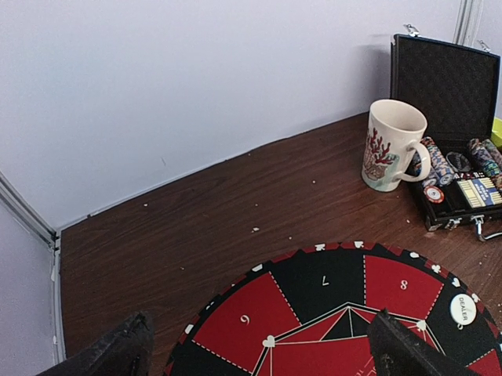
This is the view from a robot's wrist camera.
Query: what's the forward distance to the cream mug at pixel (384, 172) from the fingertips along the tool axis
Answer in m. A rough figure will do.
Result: 0.32 m along the approach axis.
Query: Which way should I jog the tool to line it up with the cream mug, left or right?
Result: Going by the photo, right.
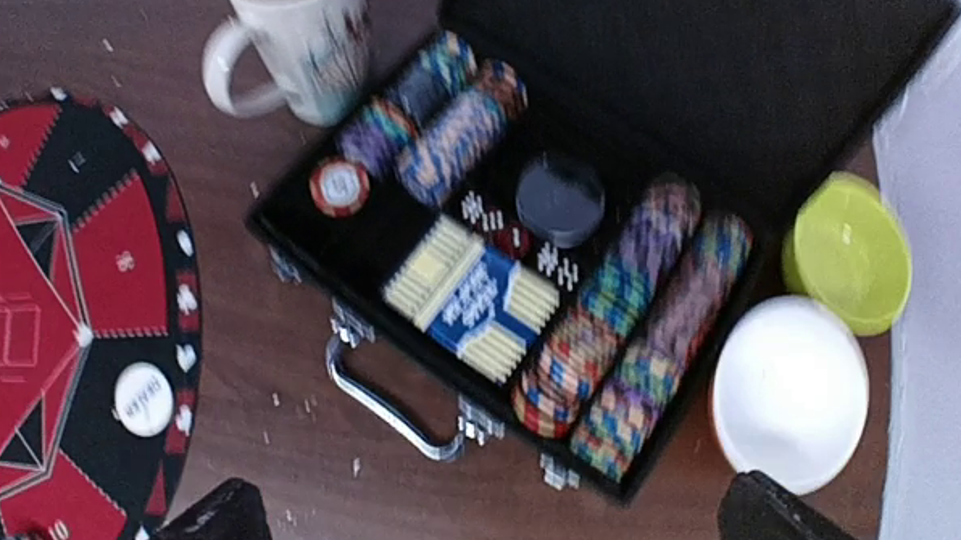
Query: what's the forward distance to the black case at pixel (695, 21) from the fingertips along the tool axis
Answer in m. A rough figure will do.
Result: 0.27 m along the approach axis.
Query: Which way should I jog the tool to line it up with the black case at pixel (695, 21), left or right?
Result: Going by the photo, right.
